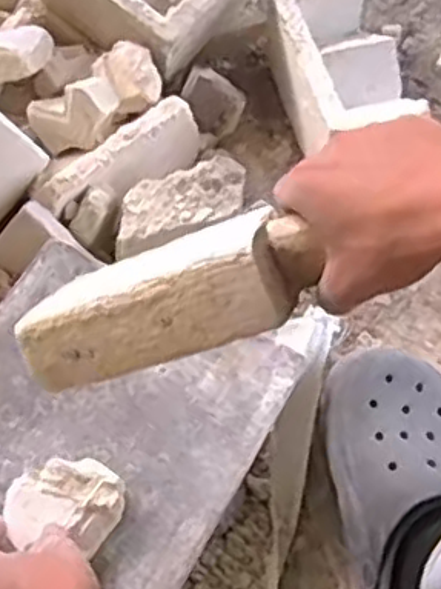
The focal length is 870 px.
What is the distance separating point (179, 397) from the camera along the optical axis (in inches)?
26.94

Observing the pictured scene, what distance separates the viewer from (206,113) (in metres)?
0.871

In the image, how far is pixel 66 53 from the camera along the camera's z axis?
889mm

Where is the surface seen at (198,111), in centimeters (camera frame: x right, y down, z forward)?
(-2.2, -18.4, 87.0)

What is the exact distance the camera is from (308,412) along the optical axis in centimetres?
72.9

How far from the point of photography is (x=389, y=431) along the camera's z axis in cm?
65.8

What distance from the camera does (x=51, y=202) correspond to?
770 millimetres

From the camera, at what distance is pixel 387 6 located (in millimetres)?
986

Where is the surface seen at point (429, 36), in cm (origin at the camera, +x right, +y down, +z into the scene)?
(23.0, -28.6, 97.8)

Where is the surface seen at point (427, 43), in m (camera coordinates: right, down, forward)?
(0.227, -0.276, 0.971)

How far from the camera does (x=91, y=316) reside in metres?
0.453

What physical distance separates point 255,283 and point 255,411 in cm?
25.6

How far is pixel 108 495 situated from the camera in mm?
618

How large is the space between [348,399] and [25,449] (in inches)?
9.72

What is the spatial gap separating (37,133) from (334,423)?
15.84 inches

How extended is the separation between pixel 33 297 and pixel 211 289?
12.67 inches
